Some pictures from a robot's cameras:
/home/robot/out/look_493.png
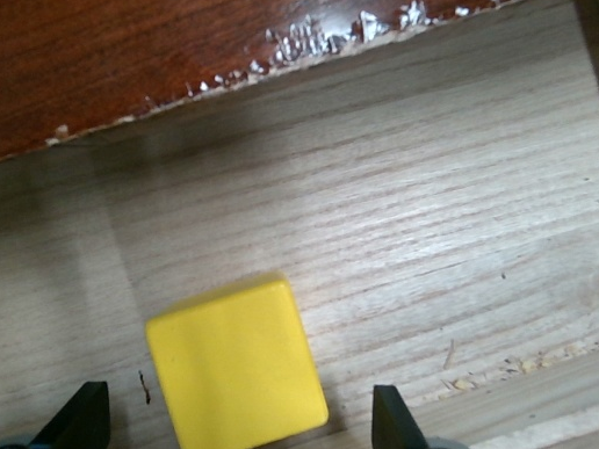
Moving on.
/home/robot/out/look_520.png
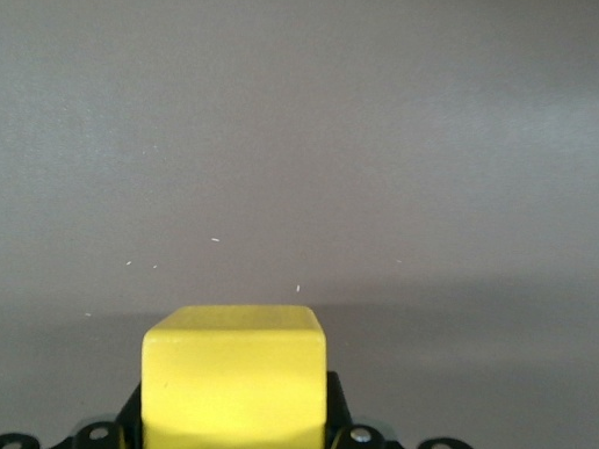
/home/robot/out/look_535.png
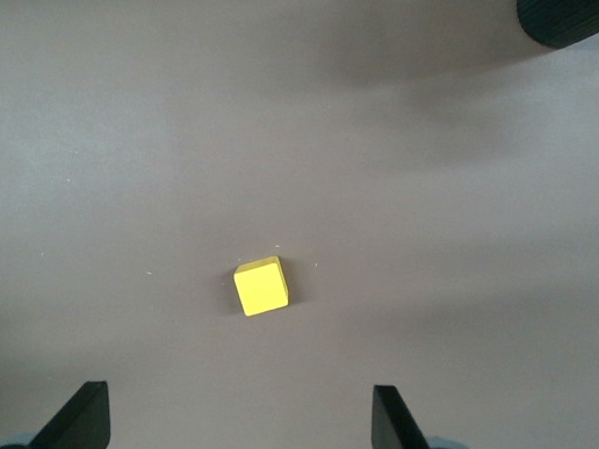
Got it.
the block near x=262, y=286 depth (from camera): 48.0 cm
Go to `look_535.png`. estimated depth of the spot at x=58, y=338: 53.2 cm
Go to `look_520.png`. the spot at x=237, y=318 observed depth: 14.0 cm
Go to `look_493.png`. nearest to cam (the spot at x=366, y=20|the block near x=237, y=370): The spot at x=366, y=20
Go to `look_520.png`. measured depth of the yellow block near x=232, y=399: 11.7 cm
